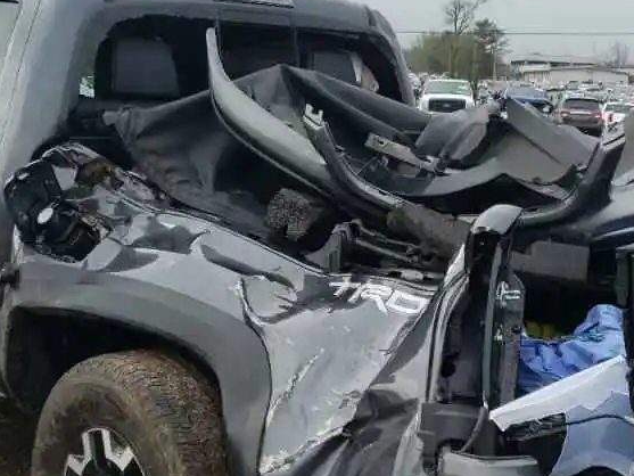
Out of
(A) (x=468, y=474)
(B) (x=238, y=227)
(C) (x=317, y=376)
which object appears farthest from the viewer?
(B) (x=238, y=227)

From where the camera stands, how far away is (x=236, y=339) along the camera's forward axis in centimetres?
291

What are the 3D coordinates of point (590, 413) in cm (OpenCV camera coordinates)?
(59, 38, 240)

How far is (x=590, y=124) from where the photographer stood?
32189 mm

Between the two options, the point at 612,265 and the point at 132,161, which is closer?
the point at 612,265

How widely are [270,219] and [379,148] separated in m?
0.38

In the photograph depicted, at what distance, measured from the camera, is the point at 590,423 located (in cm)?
244

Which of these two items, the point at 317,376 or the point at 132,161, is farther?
the point at 132,161

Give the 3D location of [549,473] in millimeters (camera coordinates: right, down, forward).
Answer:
(507, 514, 2431)

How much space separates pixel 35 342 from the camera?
3.62m

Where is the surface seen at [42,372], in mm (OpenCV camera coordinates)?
(-910, 447, 3663)

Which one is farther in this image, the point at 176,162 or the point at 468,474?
the point at 176,162

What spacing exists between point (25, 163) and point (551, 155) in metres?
1.66

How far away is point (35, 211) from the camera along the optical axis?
11.4ft

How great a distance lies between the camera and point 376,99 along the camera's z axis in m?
3.91

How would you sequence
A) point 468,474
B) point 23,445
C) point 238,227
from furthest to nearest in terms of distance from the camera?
point 23,445 → point 238,227 → point 468,474

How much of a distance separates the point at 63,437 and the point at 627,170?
1.83 m

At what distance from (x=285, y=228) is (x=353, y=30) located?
1.88 meters

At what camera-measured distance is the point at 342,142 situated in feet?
11.7

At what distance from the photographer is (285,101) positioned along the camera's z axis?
3620 millimetres

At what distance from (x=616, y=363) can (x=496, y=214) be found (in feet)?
1.33

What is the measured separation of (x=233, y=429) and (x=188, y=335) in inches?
12.6

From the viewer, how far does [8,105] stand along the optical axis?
12.2ft
